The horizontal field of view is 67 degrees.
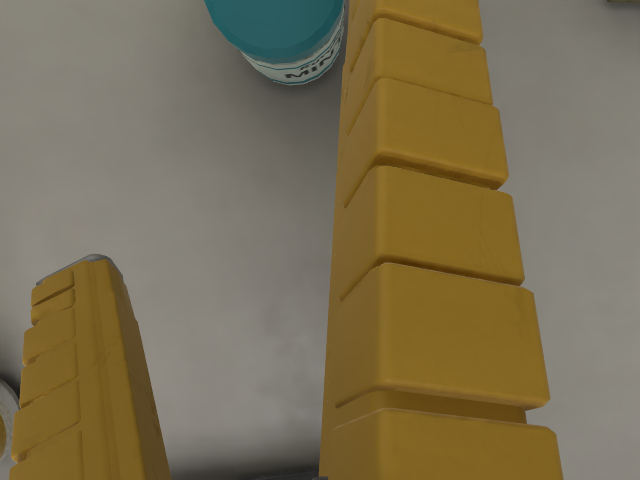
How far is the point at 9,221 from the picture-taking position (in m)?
0.298

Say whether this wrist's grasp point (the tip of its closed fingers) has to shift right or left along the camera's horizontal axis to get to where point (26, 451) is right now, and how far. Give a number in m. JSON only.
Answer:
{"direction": "left", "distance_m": 0.053}

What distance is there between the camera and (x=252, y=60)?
22.2 centimetres

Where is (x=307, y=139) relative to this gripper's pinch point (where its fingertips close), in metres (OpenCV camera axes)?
(-0.003, -0.053, 0.142)

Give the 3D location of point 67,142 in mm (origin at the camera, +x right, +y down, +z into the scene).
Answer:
(-151, -58, 288)

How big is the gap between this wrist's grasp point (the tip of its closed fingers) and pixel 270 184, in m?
0.152

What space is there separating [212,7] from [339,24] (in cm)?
5.6

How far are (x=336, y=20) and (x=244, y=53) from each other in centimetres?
4.1

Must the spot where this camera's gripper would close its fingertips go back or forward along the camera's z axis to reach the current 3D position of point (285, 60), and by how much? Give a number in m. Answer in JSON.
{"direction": "forward", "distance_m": 0.060}

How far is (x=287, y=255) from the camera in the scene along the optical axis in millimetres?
296

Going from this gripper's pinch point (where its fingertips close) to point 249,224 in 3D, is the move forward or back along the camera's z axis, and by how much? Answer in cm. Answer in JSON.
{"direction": "forward", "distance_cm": 15.2}

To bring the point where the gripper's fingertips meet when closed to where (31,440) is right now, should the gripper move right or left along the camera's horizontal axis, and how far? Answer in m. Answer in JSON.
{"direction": "left", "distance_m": 0.052}

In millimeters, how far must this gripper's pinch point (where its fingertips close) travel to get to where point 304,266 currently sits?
157

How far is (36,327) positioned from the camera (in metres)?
0.121

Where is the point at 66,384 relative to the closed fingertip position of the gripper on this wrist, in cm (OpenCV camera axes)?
(-5.1, 3.7, -3.7)

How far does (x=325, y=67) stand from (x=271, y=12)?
0.238 feet

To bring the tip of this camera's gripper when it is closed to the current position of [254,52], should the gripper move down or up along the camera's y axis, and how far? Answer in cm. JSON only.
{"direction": "up", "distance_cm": 6.9}

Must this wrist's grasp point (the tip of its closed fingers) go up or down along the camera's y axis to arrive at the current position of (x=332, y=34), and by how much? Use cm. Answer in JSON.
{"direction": "up", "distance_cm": 8.3}

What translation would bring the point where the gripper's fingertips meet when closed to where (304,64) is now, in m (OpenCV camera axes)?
(-0.003, -0.074, 0.079)

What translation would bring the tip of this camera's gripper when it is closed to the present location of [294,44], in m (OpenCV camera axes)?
(-0.006, -0.071, 0.049)
